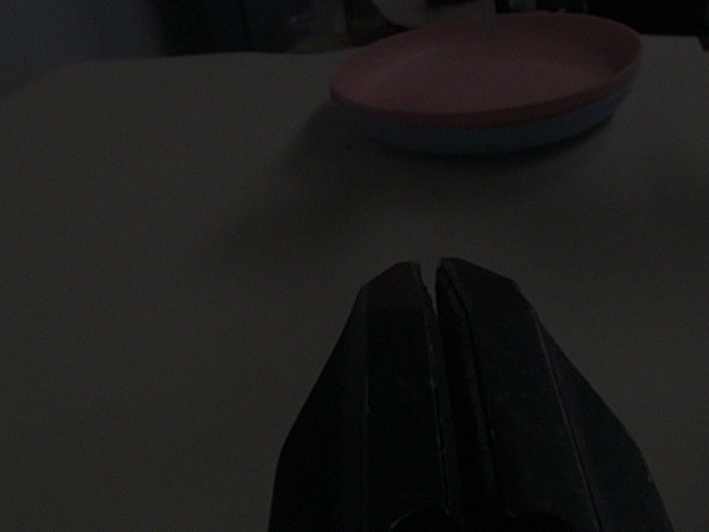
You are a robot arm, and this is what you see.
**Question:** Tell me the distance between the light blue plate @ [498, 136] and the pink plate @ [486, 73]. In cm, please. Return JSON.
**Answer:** {"answer_cm": 12.7}

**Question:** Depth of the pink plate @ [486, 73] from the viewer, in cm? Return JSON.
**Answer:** {"answer_cm": 51.1}

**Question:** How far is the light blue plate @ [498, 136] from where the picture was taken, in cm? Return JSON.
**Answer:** {"answer_cm": 40.1}

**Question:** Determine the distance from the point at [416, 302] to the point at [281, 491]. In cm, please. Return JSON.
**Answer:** {"answer_cm": 2.5}

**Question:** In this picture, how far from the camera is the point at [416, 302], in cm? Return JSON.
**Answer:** {"answer_cm": 8.1}

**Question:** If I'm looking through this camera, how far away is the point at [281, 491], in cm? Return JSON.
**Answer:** {"answer_cm": 6.7}

